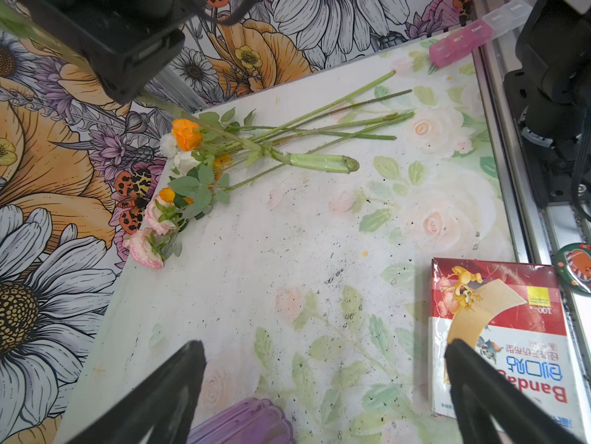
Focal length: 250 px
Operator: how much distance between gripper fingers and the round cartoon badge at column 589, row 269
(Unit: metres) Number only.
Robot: 0.30
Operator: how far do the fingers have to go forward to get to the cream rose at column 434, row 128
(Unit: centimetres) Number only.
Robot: 33
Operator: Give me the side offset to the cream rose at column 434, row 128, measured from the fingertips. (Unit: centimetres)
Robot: right 17
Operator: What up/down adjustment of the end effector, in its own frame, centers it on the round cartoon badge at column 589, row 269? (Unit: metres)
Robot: down 0.07
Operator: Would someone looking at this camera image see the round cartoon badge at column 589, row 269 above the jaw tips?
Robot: yes
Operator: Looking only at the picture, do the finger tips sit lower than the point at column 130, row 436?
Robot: no
